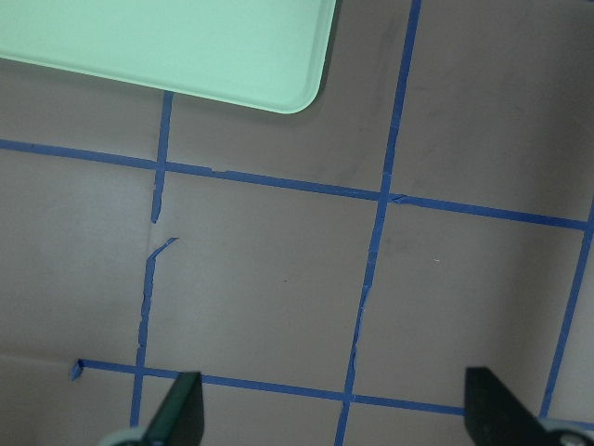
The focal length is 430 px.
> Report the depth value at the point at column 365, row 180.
0.464 m
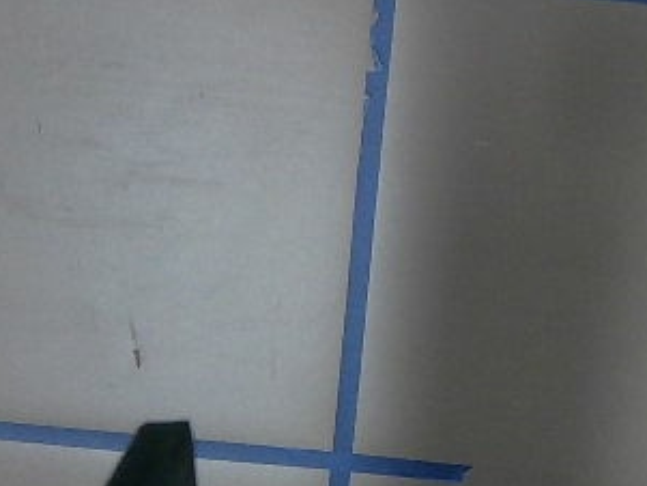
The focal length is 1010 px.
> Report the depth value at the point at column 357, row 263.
0.465 m
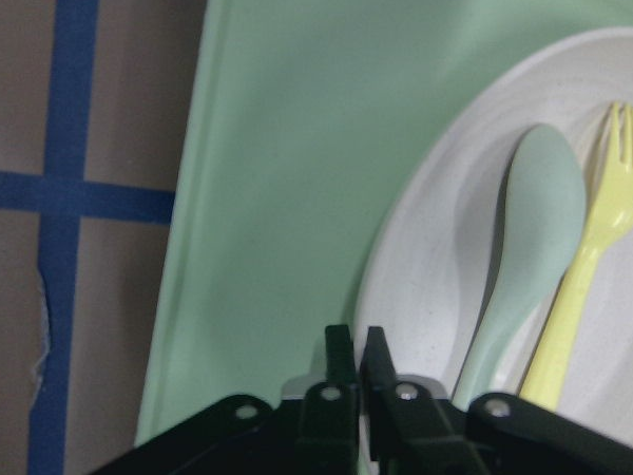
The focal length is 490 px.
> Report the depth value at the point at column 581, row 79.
0.170 m
